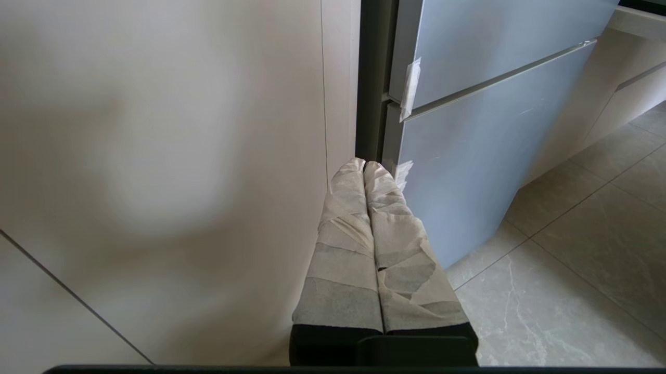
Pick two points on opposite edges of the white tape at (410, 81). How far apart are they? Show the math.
Physical span ≈ 9.7 cm
Edge pixels: (404, 119), (415, 60)
Span in pixels = √((415 - 404)² + (119 - 60)²) = 60 px
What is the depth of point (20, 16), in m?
0.318
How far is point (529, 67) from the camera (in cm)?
69.7
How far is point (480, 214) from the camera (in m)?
1.046
